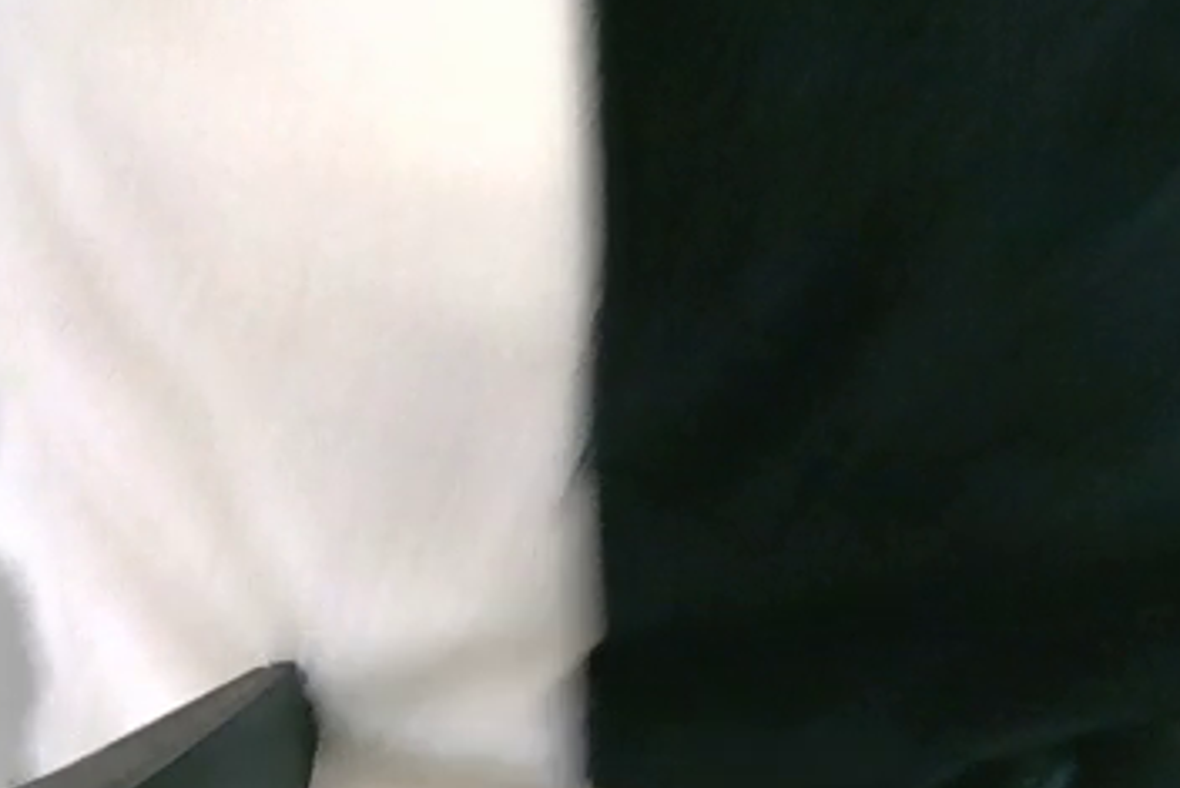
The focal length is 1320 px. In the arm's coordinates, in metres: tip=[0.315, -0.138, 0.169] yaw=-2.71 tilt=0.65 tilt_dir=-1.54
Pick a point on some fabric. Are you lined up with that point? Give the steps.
Fabric: pixel (1034, 323)
Going straight down, the gripper lands at: (643, 685)
Gap right in the picture ≈ 0.041 m
Gap up in the picture ≈ 0.043 m
Picture right, in the arm's axes = (cos(yaw), sin(yaw)) = (cos(-2.71), sin(-2.71)) = (-0.908, -0.418)
Picture up, in the arm's axes = (-sin(yaw), cos(yaw)) = (0.418, -0.908)
Move = gap right · picture right + gap up · picture up = 0.041 · (-0.908, -0.418) + 0.043 · (0.418, -0.908) = (-0.019, -0.056) m
Goal = tip + move = (0.315, -0.138) + (-0.019, -0.056) = (0.296, -0.194) m
Distance to move = √((-0.019)² + (-0.056)²) = 0.059 m
Lined up (within 0.02 m)? 0.059 ≥ 0.02, so no
